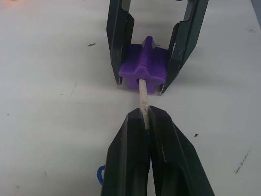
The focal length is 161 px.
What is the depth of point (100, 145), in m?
0.110
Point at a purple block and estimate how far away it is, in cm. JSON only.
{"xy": [145, 67], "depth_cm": 10.6}
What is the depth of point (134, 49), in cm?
12.0
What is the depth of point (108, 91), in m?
0.131
